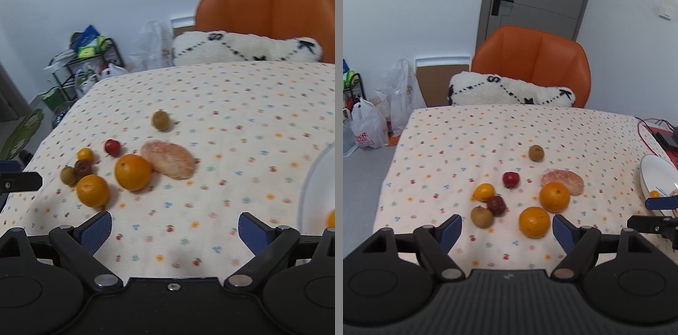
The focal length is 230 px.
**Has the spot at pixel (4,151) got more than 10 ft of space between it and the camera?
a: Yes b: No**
b

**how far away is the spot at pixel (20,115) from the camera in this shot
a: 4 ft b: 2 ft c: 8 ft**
c

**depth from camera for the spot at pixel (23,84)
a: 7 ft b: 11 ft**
a

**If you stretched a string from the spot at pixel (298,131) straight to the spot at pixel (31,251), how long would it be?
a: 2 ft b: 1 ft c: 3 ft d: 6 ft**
b

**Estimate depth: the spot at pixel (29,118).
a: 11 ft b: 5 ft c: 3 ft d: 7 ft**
d

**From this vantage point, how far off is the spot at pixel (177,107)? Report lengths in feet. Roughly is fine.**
1 ft

